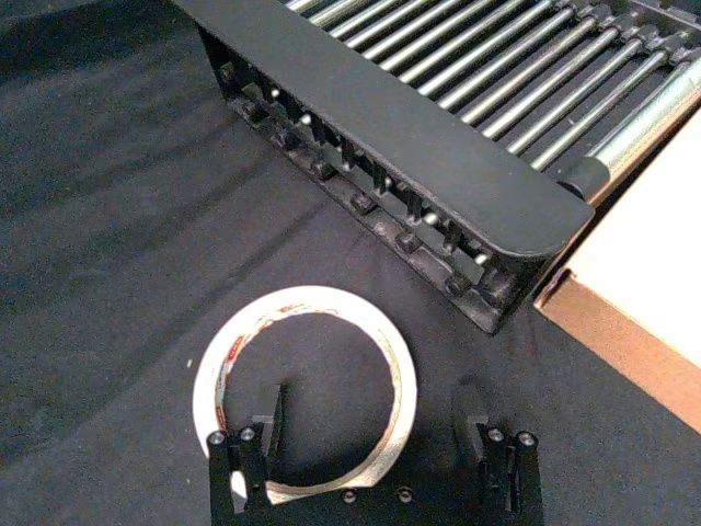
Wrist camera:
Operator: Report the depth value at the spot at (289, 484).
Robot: approx. 17.3 centimetres
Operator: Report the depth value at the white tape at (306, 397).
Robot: approx. 19.0 centimetres
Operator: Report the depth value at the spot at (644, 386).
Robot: approx. 17.9 centimetres
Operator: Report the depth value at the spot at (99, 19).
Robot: approx. 33.8 centimetres
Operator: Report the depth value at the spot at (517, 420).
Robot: approx. 17.9 centimetres
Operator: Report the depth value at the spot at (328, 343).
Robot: approx. 20.0 centimetres
